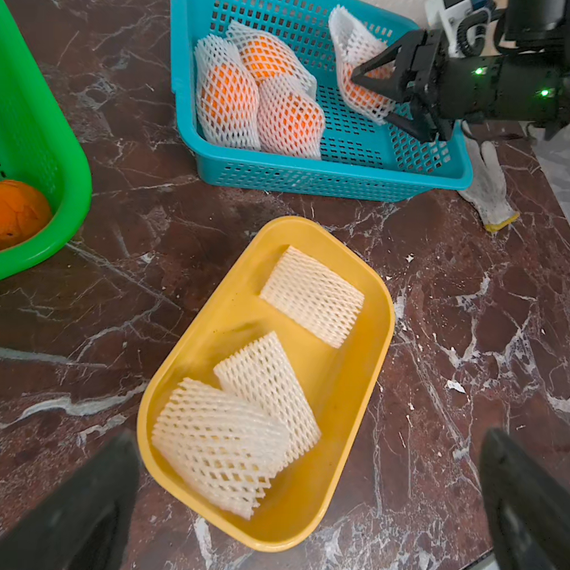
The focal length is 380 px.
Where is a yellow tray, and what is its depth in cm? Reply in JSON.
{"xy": [337, 374], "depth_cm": 39.9}
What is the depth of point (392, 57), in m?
0.41
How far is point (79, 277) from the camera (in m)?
0.35
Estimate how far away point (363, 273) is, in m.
0.40
